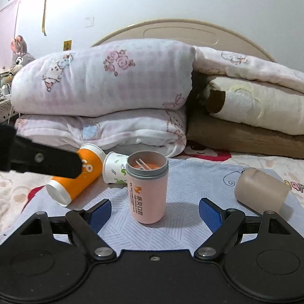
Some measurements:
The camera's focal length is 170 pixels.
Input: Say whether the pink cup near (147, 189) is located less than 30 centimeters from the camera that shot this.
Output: Yep.
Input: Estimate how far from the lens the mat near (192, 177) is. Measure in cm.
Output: About 40.1 centimeters.
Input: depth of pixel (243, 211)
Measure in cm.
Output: It's about 29.6 centimeters away.
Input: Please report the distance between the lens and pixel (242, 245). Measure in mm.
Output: Somewhere near 55 millimeters.
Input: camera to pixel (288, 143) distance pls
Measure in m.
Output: Looks like 0.496 meters.
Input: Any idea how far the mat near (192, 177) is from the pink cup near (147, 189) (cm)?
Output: Somewhere around 19.5 centimeters.
